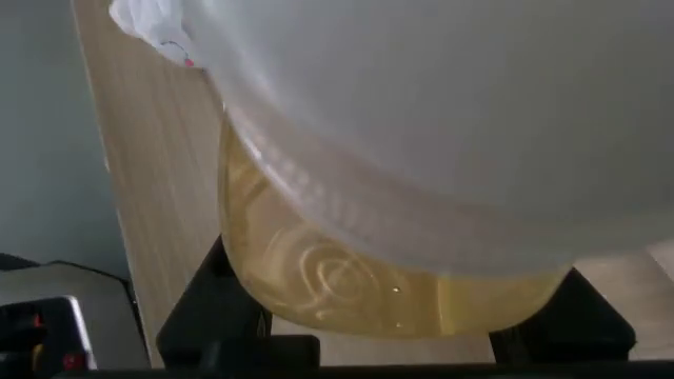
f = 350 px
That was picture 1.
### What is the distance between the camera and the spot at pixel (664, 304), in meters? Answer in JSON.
{"estimate_m": 0.243}

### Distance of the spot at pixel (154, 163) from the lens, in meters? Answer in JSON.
{"estimate_m": 0.409}

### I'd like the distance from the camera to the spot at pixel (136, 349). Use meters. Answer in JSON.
{"estimate_m": 0.784}

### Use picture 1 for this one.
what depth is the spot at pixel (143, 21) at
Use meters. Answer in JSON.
{"estimate_m": 0.453}

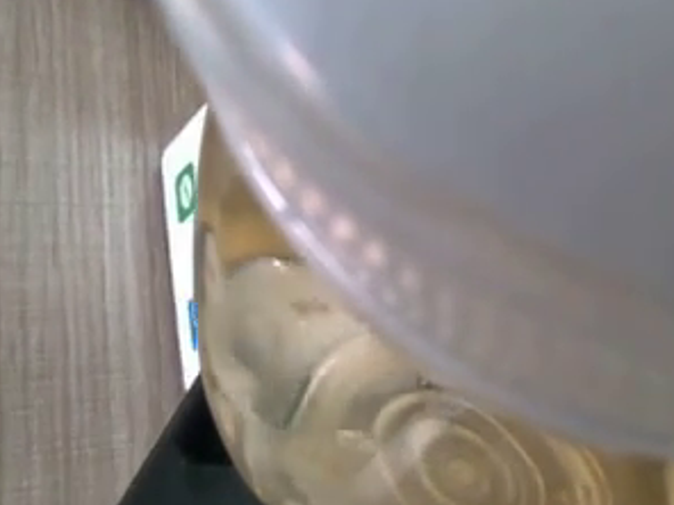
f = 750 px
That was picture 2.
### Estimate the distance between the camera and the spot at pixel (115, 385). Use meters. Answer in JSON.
{"estimate_m": 0.264}

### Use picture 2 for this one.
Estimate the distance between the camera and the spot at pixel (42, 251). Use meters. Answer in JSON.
{"estimate_m": 0.269}

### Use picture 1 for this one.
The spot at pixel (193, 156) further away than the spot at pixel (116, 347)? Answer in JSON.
{"estimate": false}

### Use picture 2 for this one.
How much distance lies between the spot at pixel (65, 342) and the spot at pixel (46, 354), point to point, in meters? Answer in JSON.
{"estimate_m": 0.007}

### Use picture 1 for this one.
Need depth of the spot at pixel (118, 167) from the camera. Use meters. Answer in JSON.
{"estimate_m": 0.393}

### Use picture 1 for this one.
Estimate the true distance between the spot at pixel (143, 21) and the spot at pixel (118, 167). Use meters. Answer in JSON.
{"estimate_m": 0.206}

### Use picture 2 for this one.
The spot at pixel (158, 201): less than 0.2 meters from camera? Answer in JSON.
{"estimate": false}

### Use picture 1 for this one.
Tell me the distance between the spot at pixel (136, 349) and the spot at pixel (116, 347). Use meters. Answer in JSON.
{"estimate_m": 0.046}

